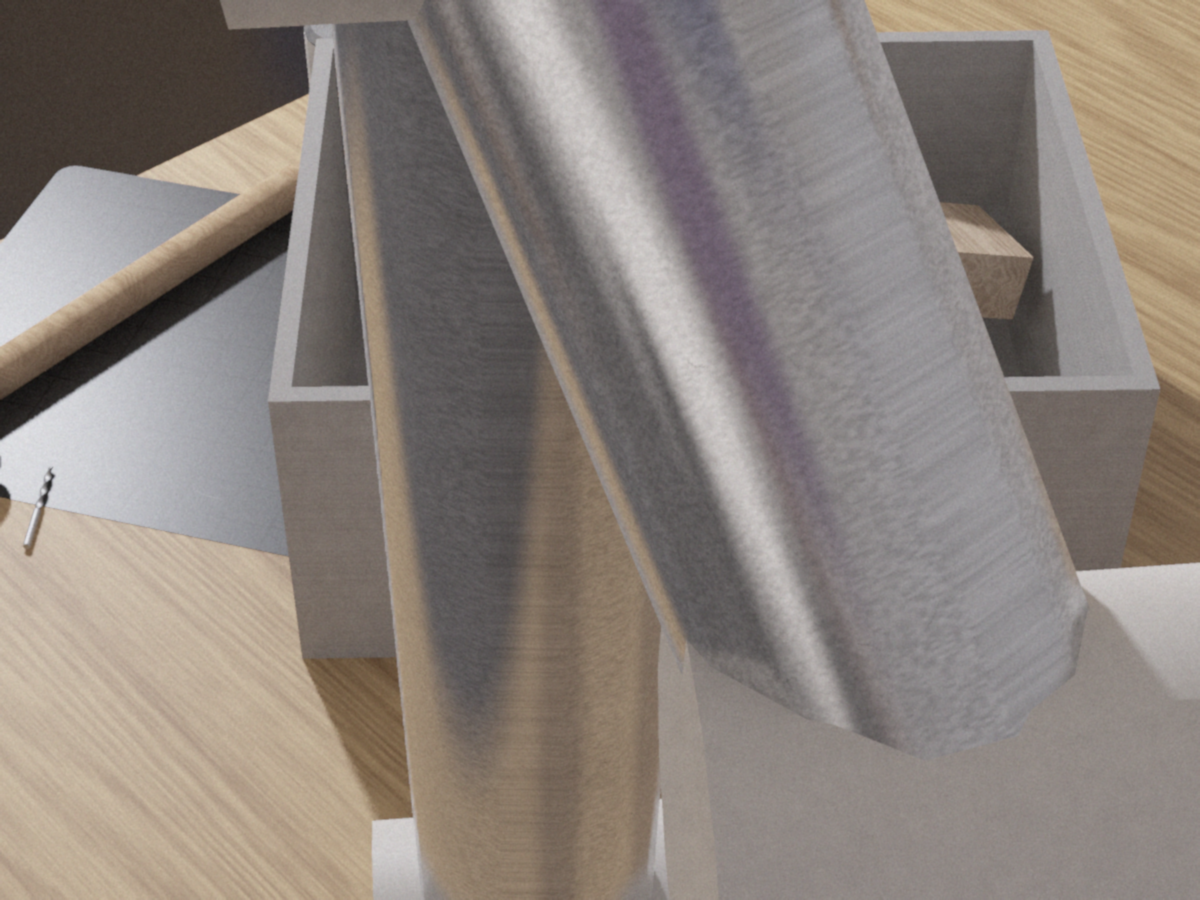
The spot at (x=658, y=357) is how far from the camera? 39.5 cm
Camera distance of the spot at (x=858, y=705)? 40.7 cm
Kindly provide the distance between the spot at (x=324, y=209) and the spot at (x=102, y=153). 191.4 cm
